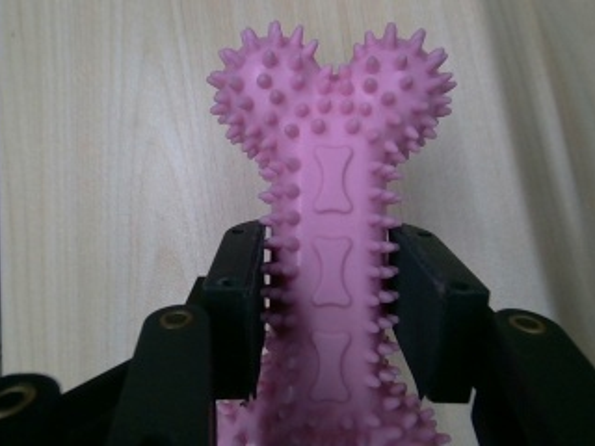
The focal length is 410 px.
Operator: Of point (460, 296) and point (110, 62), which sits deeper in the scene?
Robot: point (110, 62)
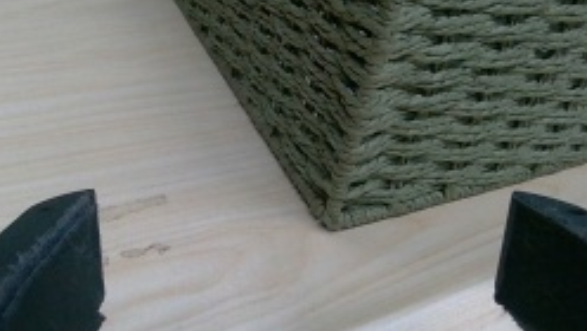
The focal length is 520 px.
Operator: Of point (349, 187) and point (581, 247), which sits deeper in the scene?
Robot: point (349, 187)
